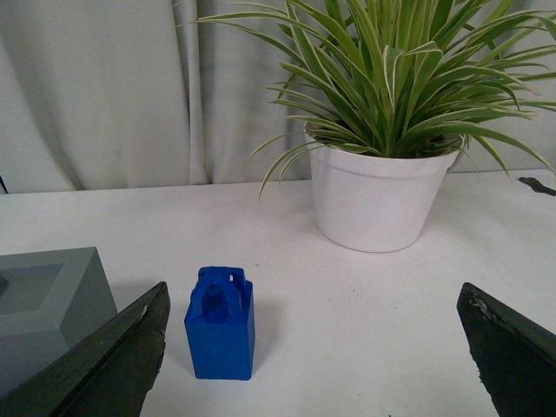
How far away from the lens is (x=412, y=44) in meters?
0.33

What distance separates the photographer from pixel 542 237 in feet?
1.50

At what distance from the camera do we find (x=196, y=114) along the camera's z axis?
0.51m

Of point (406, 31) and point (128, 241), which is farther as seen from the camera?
point (128, 241)

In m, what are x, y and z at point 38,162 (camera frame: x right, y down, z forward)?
(-0.373, -0.079, 0.533)

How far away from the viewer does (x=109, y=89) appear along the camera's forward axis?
19.20 inches

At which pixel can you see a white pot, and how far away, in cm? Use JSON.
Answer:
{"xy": [378, 200], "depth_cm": 37.6}

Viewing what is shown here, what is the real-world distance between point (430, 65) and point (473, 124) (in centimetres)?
6.2

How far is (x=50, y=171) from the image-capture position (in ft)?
1.79

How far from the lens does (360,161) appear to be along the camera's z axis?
35.1cm

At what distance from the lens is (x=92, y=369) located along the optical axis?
6.5 cm

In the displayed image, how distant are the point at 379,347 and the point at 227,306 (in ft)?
0.49

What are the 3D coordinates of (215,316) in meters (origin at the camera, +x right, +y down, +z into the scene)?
(-0.046, 0.076, 0.252)

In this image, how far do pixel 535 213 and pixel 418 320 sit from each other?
0.32m

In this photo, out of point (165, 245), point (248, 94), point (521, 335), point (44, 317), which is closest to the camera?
point (521, 335)

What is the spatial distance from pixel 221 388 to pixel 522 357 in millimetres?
249

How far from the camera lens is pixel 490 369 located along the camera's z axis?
8.6 centimetres

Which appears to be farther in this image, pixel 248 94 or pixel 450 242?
pixel 248 94
